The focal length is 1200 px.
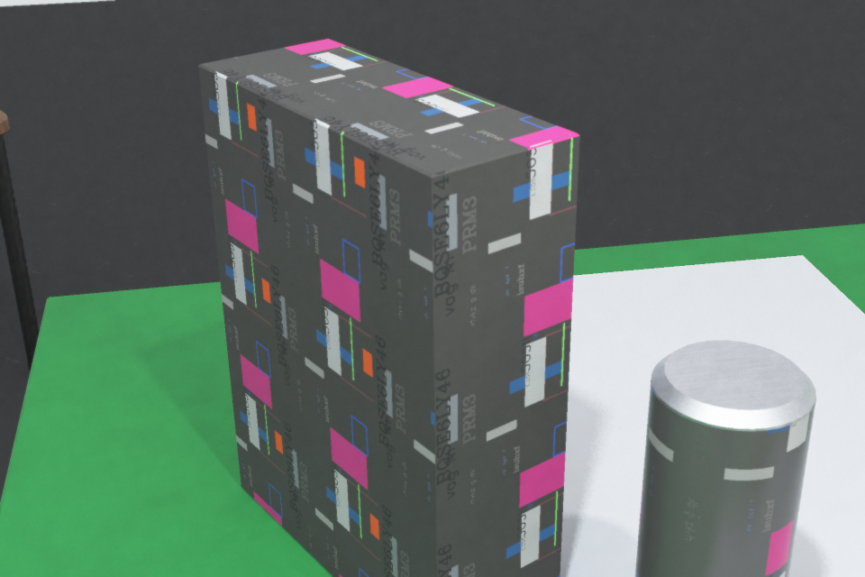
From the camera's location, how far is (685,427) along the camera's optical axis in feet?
1.249

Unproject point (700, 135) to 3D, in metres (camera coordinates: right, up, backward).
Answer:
(0.703, 0.401, -3.146)

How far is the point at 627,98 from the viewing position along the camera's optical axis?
11.264 feet

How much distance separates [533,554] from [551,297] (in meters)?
0.110

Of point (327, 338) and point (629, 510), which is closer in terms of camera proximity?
point (327, 338)

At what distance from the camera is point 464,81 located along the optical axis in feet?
11.814

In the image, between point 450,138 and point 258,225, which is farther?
point 258,225

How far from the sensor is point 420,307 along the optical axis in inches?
15.34

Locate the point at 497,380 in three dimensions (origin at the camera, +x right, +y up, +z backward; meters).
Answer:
(0.023, -0.032, -0.414)

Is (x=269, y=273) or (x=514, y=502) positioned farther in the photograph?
(x=269, y=273)

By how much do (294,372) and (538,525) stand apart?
114mm

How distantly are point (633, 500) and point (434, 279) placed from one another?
22.1 cm

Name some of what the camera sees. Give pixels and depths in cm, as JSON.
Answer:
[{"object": "box", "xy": [394, 310], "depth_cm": 40.4}]

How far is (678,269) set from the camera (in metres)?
0.770

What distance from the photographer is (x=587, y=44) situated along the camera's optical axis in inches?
155.60

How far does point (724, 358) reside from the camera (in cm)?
40.2

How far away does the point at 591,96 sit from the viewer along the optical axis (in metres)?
3.452

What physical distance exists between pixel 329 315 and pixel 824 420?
296 mm
